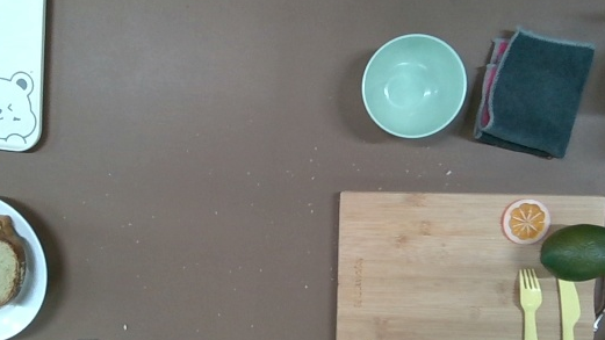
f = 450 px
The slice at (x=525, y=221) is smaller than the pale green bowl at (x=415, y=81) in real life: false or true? True.
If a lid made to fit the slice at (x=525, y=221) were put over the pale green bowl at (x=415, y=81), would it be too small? Yes.
